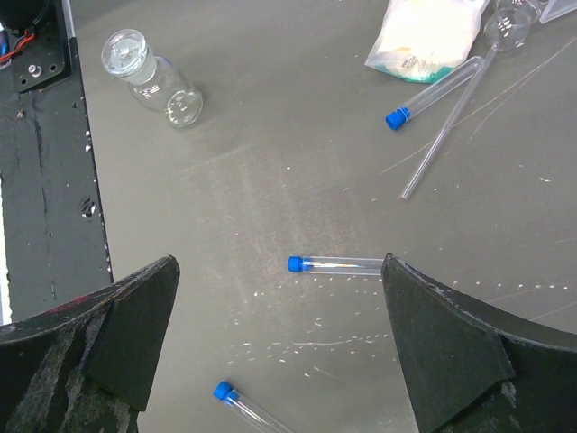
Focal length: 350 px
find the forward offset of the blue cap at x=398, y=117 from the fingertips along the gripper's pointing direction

Still 165 millimetres.

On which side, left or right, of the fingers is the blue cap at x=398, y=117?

Right, as far as I can tell.

